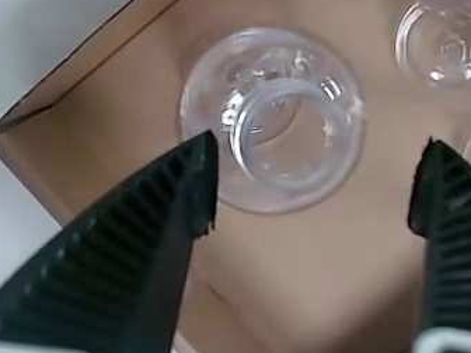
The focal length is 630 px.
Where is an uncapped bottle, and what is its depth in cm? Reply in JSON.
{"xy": [275, 122], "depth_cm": 22.5}
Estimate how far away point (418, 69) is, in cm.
22.8
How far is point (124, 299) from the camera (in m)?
0.095
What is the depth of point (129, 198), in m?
0.116
